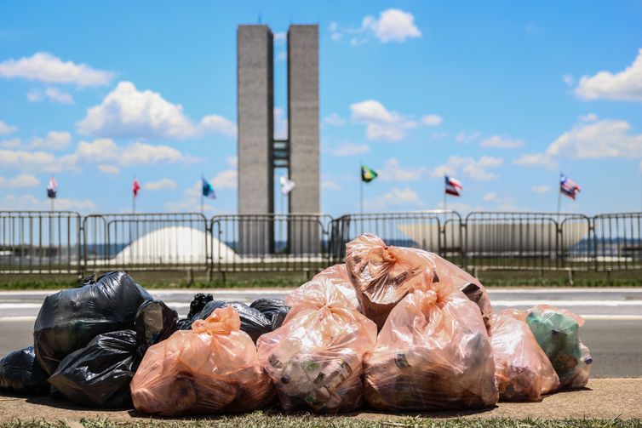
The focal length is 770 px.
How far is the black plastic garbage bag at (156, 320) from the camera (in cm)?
512.9
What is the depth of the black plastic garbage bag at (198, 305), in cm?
590.2
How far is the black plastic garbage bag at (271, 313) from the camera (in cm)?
565.6
